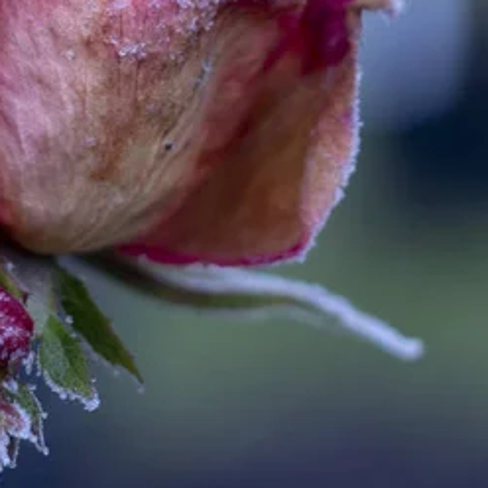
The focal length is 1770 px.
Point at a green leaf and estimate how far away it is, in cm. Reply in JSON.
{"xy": [254, 300], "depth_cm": 11.7}
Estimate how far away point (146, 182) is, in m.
0.102
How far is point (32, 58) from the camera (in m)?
0.098
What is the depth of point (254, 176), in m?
0.111
